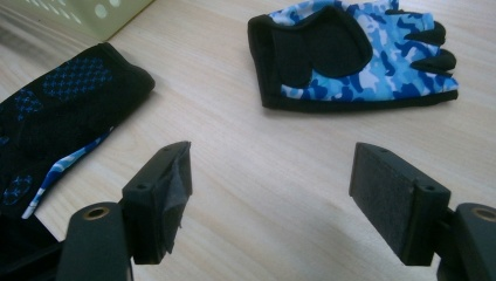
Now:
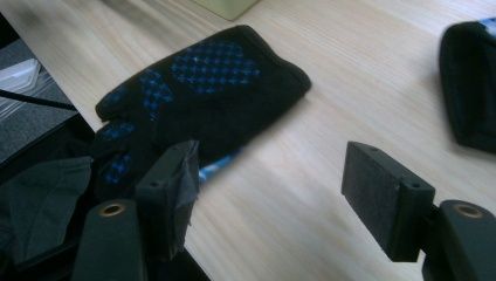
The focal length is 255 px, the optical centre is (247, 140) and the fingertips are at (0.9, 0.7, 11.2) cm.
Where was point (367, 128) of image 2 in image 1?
[202, 107]
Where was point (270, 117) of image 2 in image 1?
[121, 111]
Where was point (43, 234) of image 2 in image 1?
out of view
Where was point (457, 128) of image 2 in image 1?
[264, 95]
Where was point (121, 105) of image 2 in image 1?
out of view
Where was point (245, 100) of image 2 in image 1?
[94, 100]
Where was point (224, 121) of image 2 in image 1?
[75, 119]
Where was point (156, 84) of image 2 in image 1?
[28, 101]
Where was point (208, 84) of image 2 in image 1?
[73, 94]
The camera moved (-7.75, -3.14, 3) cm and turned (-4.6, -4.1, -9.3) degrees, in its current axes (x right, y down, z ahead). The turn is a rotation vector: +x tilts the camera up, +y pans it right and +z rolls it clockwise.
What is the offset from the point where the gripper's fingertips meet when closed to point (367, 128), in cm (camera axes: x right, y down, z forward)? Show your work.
Match in image 1: (202, 107)
Lens distortion: small
Without the rotation = (202, 107) rotated by (4.6, 4.1, 9.3) degrees = (228, 81)
Parallax in x = 228 - 367 = -139 px
Pixels from centre = 228 - 247 = -19 px
Depth = (focal length * move right - pixels from centre * move ahead) / parallax = (255 * (-7.75) - (-19) * 3) / (-139) = (-1976.25 - (-57)) / (-139) = -1919.25 / (-139) = 13.8 cm
Right of the camera = (x - centre x) * depth / focal length = (367 - 247) * 13.8 / 255 = 6.5 cm
Down from the camera = (y - centre y) * depth / focal length = (128 - 140) * 13.8 / 255 = -0.6 cm
From the fingertips = (right, down, depth) - fingertips = (6.5, -0.6, 13.8) - (0.9, 0.7, 11.2) = (5.6, -1.3, 2.6) cm
Between the fingers? no
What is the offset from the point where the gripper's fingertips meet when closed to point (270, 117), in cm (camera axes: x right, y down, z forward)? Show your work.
Match in image 1: (121, 111)
Lens distortion: small
Without the rotation = (121, 111) rotated by (4.6, 4.1, 9.3) degrees = (149, 73)
Parallax in x = 149 - 270 = -121 px
Pixels from centre = 149 - 247 = -98 px
Depth = (focal length * move right - pixels from centre * move ahead) / parallax = (255 * (-7.75) - (-98) * 3) / (-121) = (-1976.25 - (-294)) / (-121) = -1682.25 / (-121) = 13.9 cm
Right of the camera = (x - centre x) * depth / focal length = (270 - 247) * 13.9 / 255 = 1.3 cm
Down from the camera = (y - centre y) * depth / focal length = (117 - 140) * 13.9 / 255 = -1.3 cm
From the fingertips = (right, down, depth) - fingertips = (1.3, -1.3, 13.9) - (0.9, 0.7, 11.2) = (0.4, -2.0, 2.7) cm
Between the fingers? no
